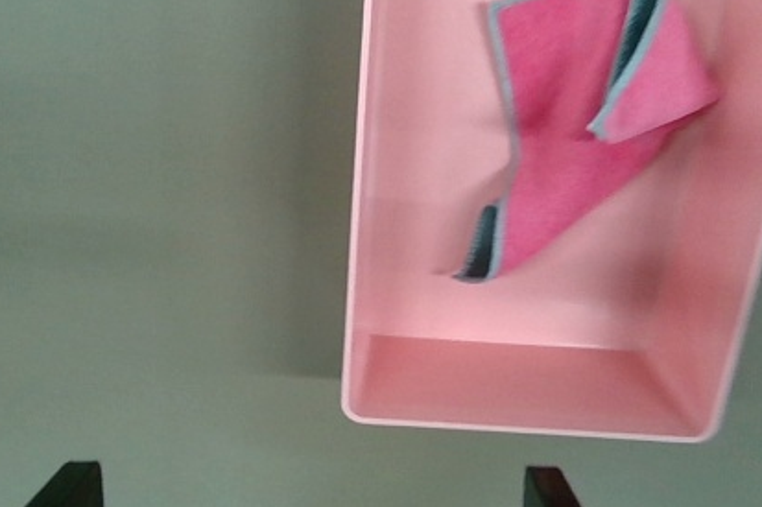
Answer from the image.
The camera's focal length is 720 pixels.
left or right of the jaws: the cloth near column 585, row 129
right
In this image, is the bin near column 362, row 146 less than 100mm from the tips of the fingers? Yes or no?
no
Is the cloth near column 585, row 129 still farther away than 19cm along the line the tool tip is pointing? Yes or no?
yes
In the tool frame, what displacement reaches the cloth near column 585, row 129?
163mm to the right, then 85mm up, then 336mm forward
